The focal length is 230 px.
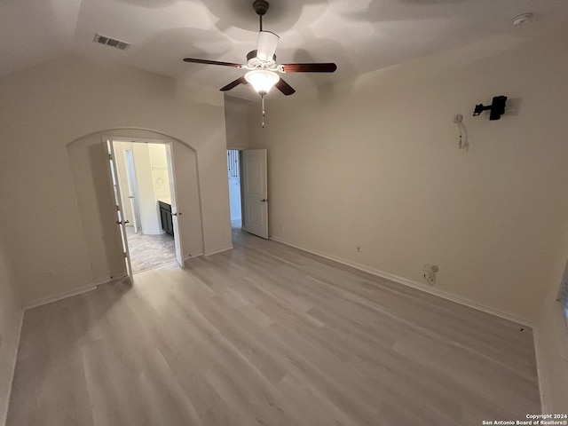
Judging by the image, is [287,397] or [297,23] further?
[297,23]

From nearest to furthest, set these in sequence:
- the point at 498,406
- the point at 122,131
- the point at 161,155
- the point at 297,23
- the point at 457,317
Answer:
the point at 498,406
the point at 297,23
the point at 457,317
the point at 122,131
the point at 161,155

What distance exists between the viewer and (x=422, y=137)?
9.49 feet

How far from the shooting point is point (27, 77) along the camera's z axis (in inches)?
99.3

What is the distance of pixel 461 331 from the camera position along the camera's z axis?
2385mm

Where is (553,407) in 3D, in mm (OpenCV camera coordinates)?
(1775, 1284, 1508)

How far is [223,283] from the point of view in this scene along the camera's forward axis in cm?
336

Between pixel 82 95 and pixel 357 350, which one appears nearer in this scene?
pixel 357 350

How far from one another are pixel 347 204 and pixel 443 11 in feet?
8.05

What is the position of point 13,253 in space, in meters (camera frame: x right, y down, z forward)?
(-3.14, 0.47, 2.66)

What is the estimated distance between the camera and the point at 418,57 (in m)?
2.75

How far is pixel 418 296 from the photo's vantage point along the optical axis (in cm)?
300

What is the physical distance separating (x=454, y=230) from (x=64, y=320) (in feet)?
15.3

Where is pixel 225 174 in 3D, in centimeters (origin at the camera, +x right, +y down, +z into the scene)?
(-113, -75, 446)

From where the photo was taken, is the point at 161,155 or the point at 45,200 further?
the point at 161,155

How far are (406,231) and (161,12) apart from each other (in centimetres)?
361

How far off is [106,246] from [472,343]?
184 inches

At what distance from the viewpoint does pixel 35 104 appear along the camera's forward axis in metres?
2.59

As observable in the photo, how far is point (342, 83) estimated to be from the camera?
11.6 feet

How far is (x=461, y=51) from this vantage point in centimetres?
248

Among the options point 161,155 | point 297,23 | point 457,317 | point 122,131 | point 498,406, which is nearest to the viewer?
point 498,406

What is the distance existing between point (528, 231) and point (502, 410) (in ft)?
5.64

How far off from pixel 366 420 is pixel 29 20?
387cm
